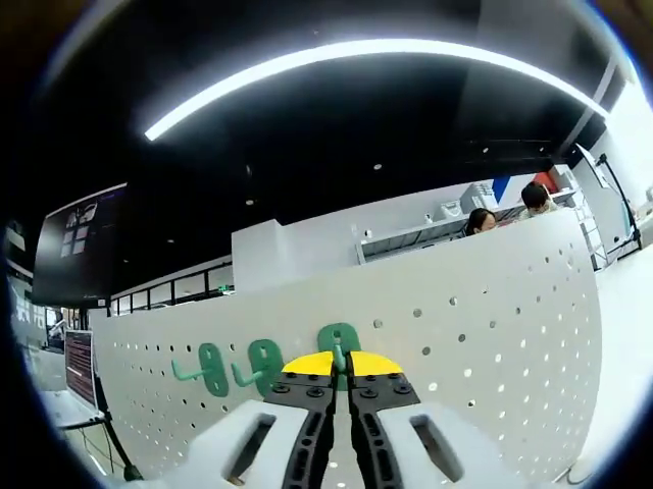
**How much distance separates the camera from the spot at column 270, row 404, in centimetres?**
5.3 cm

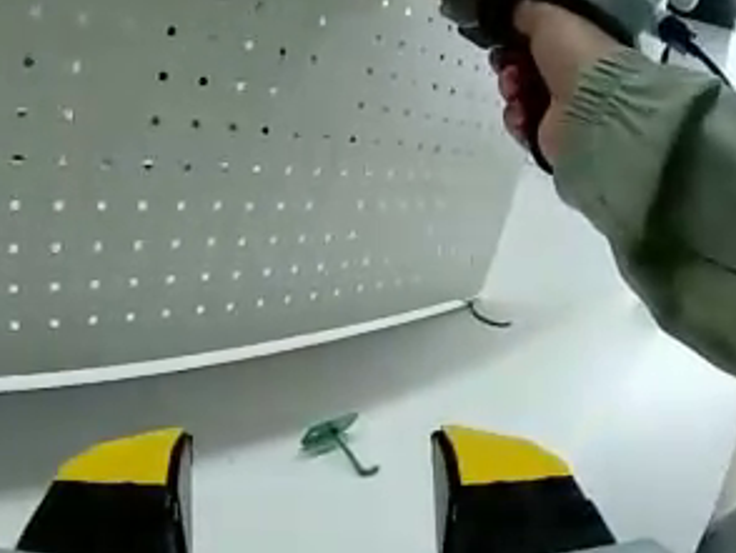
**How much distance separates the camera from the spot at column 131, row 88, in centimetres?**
25.1 cm

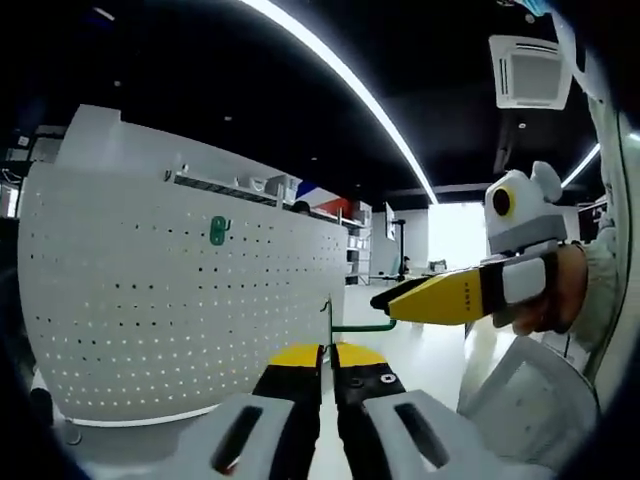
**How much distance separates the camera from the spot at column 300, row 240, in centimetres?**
43.8 cm

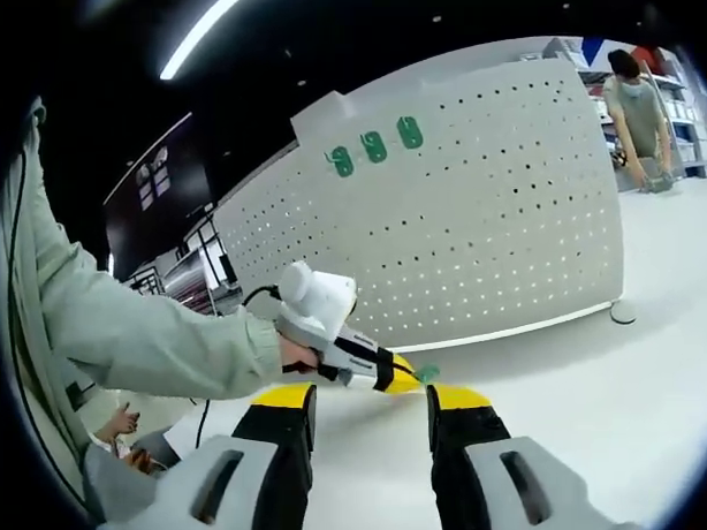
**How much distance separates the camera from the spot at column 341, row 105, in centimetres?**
248.7 cm

